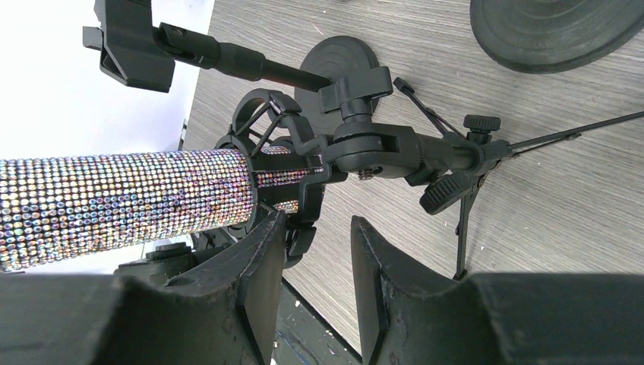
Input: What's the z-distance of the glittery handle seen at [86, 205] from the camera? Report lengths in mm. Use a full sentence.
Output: The distance from the camera to the glittery handle seen at [86, 205] is 122 millimeters.
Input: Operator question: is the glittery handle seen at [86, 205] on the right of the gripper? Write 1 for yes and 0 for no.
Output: 0
